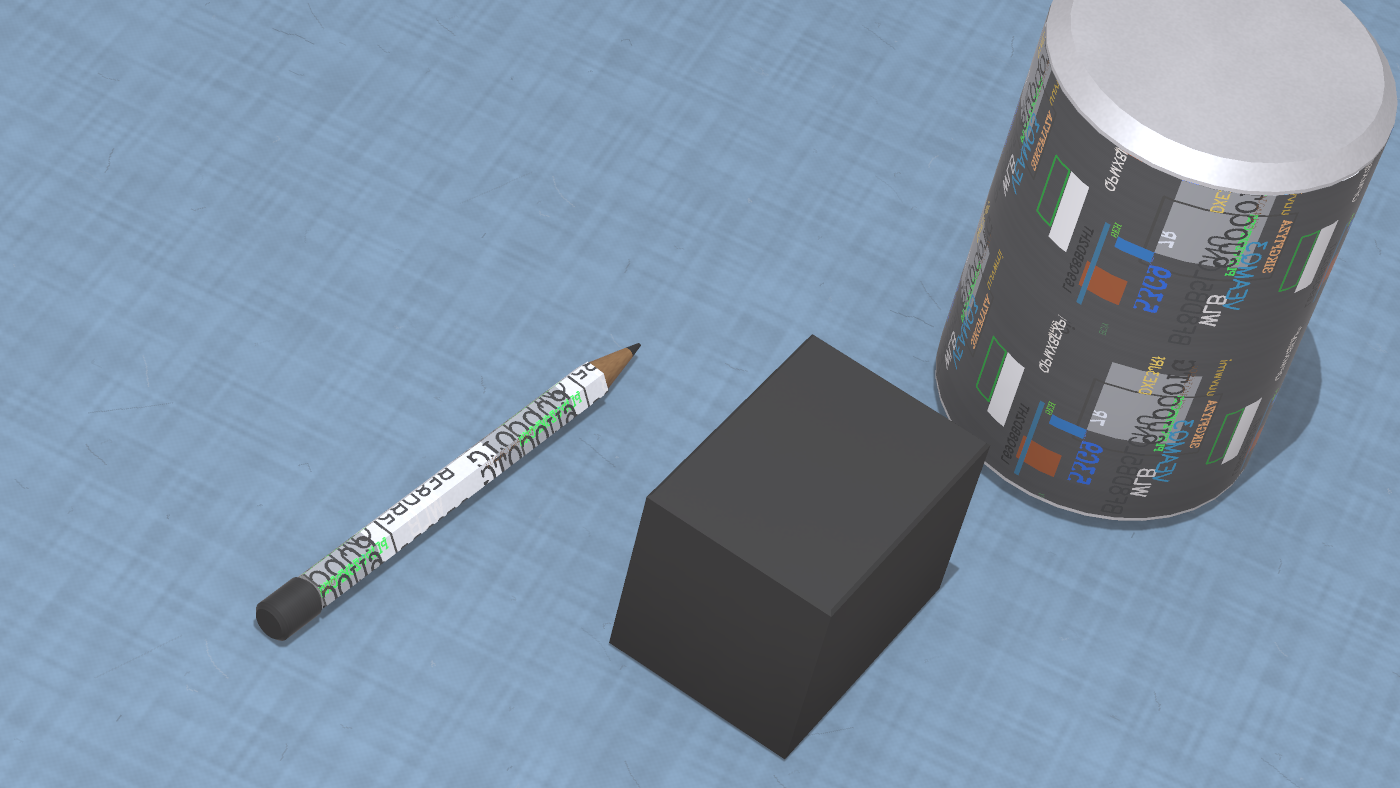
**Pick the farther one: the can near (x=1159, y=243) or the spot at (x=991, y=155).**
the spot at (x=991, y=155)

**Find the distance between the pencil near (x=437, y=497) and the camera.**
0.782 m

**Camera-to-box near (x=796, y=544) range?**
0.738 m

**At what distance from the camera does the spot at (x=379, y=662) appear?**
0.761 m

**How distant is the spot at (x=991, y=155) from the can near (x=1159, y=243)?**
0.143 m

